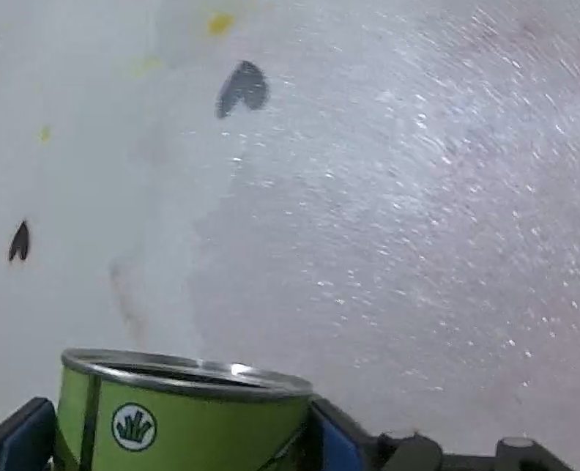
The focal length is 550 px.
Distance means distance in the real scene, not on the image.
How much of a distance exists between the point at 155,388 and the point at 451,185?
0.11 metres

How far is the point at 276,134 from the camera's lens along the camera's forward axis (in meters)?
0.21

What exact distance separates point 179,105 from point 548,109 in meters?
0.17

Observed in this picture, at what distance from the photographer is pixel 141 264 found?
0.24 meters

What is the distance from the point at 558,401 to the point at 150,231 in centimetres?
18.4

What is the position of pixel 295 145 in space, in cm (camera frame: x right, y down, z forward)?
(0.3, -3.4, 20.7)

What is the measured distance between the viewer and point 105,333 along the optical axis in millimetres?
245

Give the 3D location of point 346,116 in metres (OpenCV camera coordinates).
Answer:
(0.021, -0.043, 0.196)

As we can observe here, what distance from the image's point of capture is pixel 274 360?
0.612 ft

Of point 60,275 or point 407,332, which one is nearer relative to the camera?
point 407,332

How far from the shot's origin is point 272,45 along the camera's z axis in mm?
227

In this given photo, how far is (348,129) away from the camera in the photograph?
19.3 centimetres

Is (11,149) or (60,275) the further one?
(11,149)

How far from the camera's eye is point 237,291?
0.670 ft

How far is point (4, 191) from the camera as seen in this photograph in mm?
358

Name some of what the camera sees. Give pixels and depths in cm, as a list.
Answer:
- green cup [179, 461]: 10.0 cm

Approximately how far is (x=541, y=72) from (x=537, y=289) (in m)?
0.07

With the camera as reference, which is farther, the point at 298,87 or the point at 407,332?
the point at 298,87
